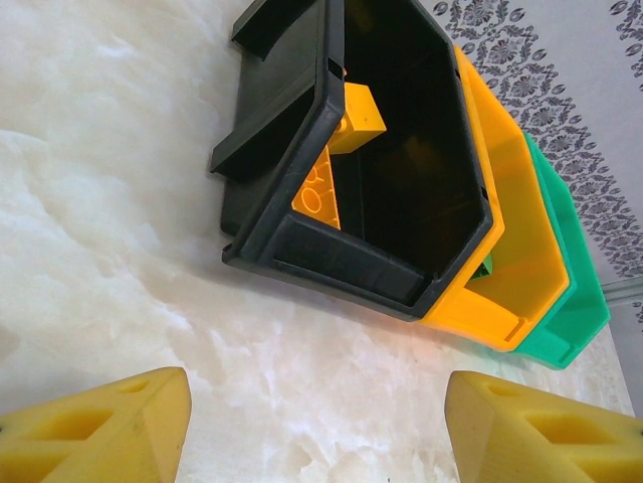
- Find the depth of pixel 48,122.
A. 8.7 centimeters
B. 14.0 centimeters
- B
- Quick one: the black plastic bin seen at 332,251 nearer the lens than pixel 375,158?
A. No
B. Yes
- B
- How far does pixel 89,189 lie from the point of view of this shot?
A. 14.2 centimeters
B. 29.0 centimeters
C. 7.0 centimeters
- A
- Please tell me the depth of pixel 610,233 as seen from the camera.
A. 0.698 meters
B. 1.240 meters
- A
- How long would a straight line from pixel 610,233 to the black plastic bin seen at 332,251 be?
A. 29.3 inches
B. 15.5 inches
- A
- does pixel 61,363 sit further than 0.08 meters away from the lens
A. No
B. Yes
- B
